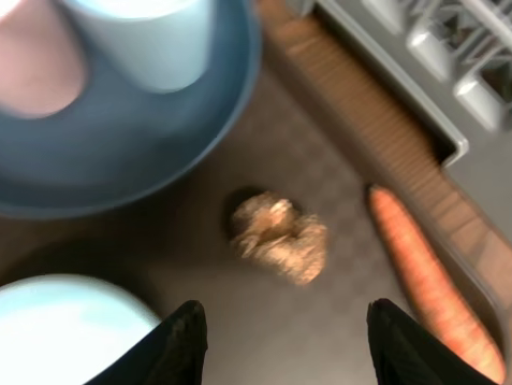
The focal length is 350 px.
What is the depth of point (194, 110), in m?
0.229
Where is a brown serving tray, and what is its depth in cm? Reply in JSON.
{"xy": [287, 328], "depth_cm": 21.4}
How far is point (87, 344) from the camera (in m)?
0.194
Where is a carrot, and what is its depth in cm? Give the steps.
Pixel: (447, 315)
Edges: (414, 300), (449, 277)
Span in pixels = sqrt((449 - 414)**2 + (300 - 277)**2) = 42 px
True span ~ 2.5 cm
Distance = focal length * true span / span in pixels = 350 * 2.5 / 42 = 20.8 cm
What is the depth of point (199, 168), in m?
0.230
